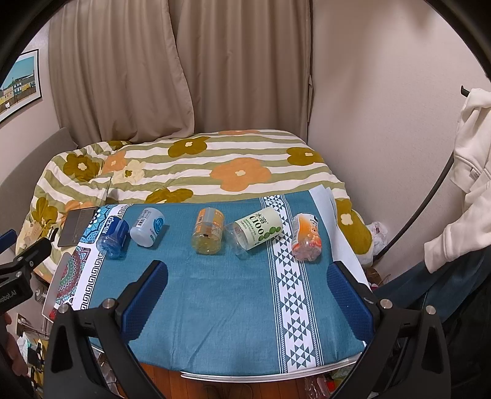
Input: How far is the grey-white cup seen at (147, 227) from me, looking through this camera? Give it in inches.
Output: ~14.2 inches
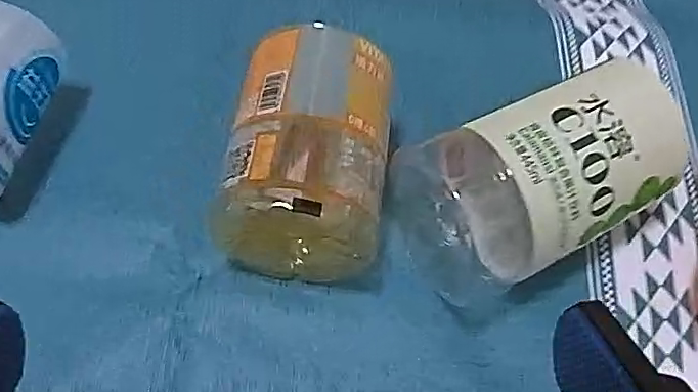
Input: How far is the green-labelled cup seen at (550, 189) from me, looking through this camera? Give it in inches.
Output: ~7.6 inches
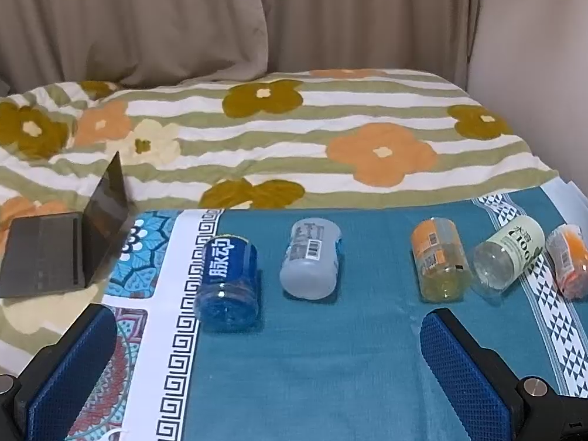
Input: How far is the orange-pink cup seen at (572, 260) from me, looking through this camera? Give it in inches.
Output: ~12.6 inches
